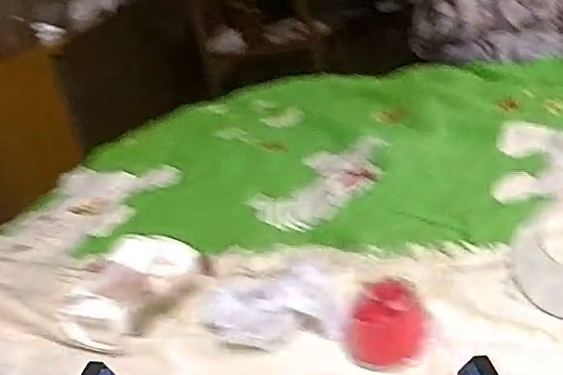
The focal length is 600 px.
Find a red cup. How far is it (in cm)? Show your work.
Position in the image: (387, 339)
Edges: (381, 370), (393, 278)
Size in pixels = √((393 - 381)² + (370 - 278)²) = 93 px
Real size ≈ 5.5 cm
Depth = focal length × real size / size in pixels = 600 × 5.5 / 93 = 35.5 cm
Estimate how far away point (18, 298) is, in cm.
49.3
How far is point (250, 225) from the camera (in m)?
0.527
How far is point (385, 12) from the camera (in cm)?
335.3
